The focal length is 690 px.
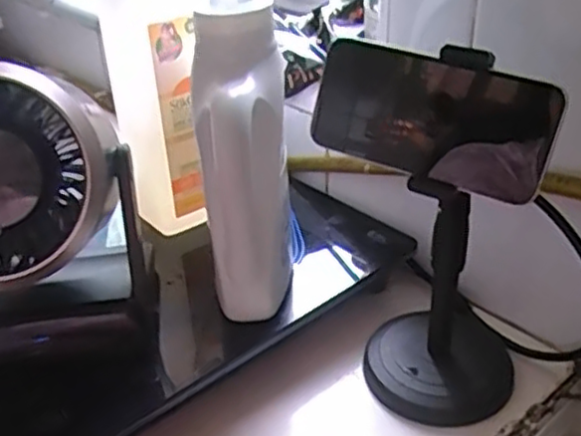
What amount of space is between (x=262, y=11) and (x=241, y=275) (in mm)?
185

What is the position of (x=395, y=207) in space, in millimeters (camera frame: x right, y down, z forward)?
(107, -11, 709)

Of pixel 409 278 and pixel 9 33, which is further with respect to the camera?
pixel 9 33

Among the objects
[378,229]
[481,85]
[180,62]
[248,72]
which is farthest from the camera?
[378,229]

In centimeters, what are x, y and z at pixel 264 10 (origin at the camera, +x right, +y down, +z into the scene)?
(-1.8, -14.1, 46.7)

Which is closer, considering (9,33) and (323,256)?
(323,256)

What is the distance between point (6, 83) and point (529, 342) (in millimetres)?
437

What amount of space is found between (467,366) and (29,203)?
0.33 meters

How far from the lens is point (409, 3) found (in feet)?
2.18

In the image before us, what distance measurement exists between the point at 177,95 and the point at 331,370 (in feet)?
0.84

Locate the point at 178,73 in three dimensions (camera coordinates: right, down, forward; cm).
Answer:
(-9.1, -11.7, 55.4)

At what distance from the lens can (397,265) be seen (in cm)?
61.2

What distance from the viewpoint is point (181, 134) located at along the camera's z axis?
1.901 ft

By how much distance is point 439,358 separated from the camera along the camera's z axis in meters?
0.52

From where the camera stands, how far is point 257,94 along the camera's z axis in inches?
18.06

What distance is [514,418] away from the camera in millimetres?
498

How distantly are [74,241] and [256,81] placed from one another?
6.32 inches

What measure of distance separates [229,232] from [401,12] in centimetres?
32.0

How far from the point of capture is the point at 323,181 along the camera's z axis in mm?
701

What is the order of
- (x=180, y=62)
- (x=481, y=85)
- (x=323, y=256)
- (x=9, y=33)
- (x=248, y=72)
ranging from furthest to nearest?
1. (x=9, y=33)
2. (x=323, y=256)
3. (x=180, y=62)
4. (x=248, y=72)
5. (x=481, y=85)

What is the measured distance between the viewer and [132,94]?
61.5cm

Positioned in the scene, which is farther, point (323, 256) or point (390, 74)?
point (323, 256)

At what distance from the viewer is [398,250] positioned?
0.60 metres
